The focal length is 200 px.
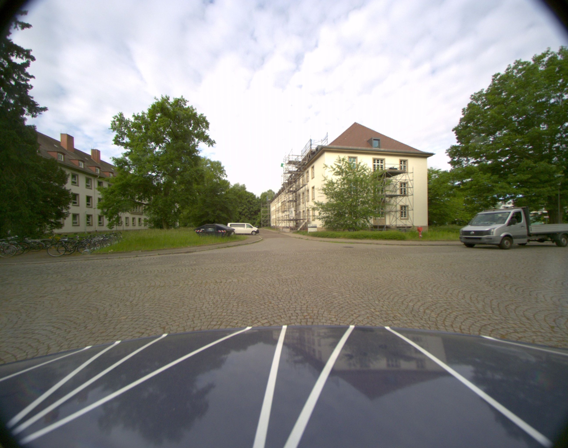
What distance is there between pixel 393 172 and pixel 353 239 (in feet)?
43.3

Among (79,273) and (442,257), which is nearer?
(79,273)

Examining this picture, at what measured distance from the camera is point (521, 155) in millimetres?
19630

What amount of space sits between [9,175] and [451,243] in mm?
34321

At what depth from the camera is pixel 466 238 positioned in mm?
12350

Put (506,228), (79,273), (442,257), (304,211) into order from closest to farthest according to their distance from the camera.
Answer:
1. (79,273)
2. (442,257)
3. (506,228)
4. (304,211)

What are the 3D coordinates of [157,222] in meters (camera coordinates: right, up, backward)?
(-25.39, 0.81, -39.80)

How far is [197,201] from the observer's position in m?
34.2

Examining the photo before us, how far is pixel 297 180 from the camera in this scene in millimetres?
40702

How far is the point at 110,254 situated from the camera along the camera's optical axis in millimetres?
12015

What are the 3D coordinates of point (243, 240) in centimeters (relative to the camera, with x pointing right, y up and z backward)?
(-427, -150, -2065)

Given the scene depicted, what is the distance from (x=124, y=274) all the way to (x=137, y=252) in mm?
6799

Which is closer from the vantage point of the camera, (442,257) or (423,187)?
(442,257)

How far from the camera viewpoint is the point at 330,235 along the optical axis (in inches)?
833

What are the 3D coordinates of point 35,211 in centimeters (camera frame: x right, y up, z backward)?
(-2086, 122, -1665)

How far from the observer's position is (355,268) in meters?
7.67

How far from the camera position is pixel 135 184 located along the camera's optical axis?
96.9ft

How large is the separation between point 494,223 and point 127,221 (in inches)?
2515

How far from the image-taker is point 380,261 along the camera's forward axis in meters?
8.86

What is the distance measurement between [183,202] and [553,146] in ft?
140

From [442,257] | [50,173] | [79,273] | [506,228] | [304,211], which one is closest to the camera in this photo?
[79,273]

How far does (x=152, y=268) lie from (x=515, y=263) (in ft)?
48.8
